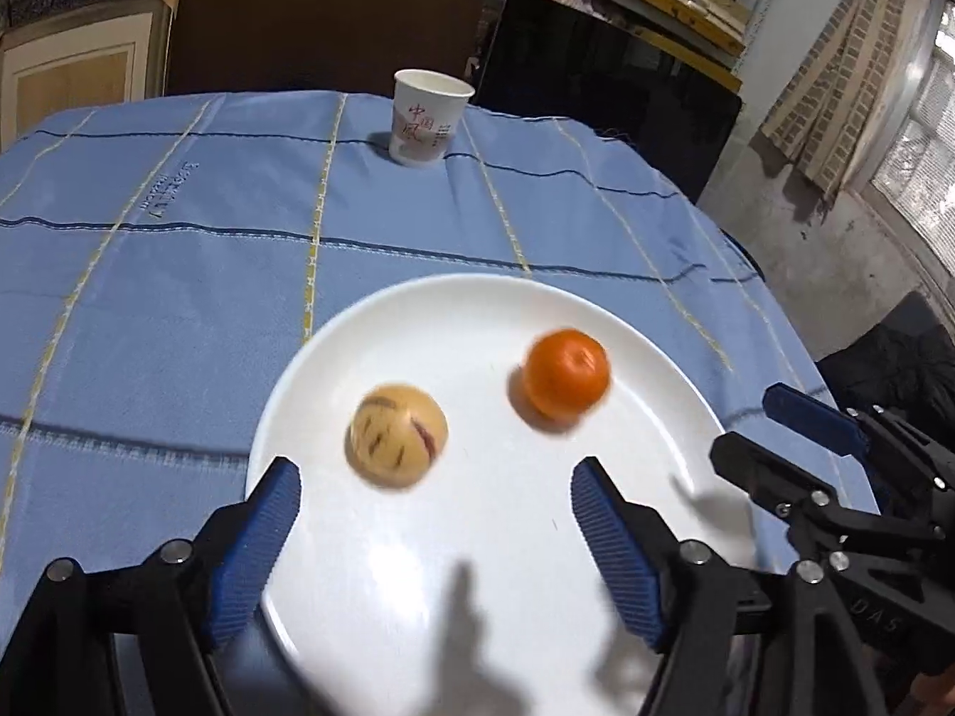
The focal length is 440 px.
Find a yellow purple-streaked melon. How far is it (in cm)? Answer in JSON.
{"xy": [396, 445], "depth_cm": 17.0}
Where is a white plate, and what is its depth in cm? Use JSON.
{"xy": [654, 397], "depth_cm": 24.8}
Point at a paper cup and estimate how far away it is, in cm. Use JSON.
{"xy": [429, 118], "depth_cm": 34.8}
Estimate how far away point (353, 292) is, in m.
0.267
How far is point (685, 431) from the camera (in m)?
0.235
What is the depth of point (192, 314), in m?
0.225
